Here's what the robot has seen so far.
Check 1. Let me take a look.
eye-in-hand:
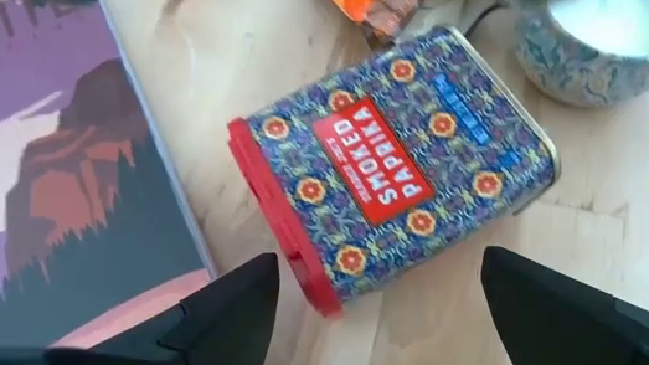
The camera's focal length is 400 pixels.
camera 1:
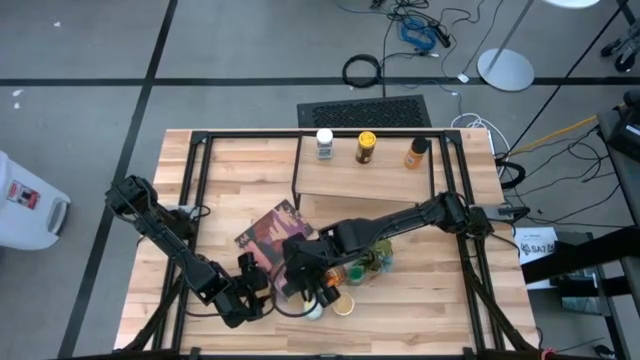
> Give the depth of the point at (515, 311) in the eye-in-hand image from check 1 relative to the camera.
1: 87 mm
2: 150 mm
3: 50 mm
1
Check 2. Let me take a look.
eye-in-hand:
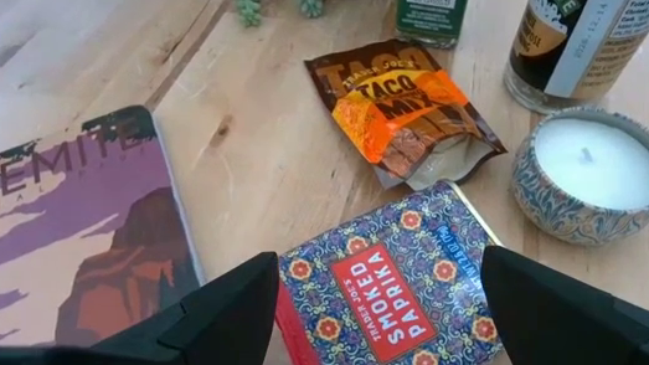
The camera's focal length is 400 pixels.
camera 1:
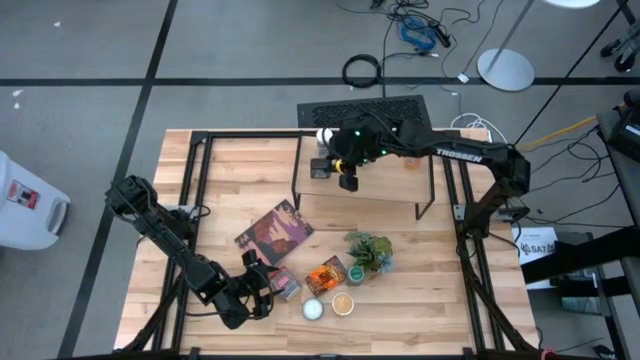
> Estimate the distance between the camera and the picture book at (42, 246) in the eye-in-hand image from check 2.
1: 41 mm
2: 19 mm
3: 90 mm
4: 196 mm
4
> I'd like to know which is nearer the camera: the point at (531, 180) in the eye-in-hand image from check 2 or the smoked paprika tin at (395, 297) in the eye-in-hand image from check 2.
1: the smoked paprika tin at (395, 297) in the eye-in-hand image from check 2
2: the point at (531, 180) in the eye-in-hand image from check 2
1
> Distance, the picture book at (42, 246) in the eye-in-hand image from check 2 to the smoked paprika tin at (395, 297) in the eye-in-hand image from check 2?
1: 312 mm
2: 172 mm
2
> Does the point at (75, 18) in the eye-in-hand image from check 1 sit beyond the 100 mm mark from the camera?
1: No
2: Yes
2
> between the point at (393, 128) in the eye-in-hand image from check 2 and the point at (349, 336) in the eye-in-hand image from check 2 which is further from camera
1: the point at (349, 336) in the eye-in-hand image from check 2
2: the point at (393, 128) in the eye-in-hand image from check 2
2
